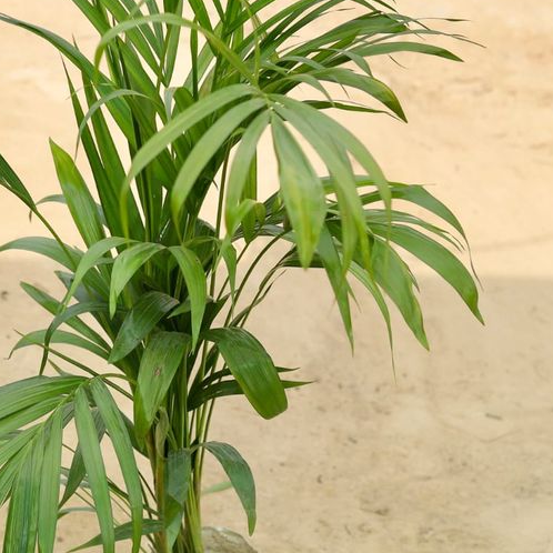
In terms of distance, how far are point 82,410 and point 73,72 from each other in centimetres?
262

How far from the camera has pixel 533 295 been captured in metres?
3.64

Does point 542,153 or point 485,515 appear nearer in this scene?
point 485,515

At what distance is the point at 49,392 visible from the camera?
1.83 meters

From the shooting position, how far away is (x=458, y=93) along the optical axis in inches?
169

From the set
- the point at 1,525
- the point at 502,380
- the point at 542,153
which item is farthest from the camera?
the point at 542,153

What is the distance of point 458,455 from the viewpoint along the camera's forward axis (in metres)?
3.16

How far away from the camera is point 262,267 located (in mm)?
3663

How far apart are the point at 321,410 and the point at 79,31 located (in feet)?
5.85

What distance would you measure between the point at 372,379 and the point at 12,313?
3.08 ft

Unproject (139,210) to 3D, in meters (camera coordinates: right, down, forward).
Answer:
(-0.20, -0.10, 1.94)

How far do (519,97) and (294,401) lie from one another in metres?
1.55

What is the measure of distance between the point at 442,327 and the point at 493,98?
3.52 feet

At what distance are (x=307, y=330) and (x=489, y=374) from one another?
0.47 meters

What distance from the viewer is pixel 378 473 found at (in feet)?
10.2

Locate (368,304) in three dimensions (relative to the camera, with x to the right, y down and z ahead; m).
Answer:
(0.25, 0.08, 3.65)

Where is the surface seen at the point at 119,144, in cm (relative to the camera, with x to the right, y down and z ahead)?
(-49, -41, 407)

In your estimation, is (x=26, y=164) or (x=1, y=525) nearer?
(x=1, y=525)

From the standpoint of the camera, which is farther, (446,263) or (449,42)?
(449,42)

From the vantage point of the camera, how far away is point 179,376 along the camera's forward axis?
1.98 meters

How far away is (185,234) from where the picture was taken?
1958 millimetres

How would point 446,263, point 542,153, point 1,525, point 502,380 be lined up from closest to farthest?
point 446,263
point 1,525
point 502,380
point 542,153

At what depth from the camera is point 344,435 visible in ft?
10.5
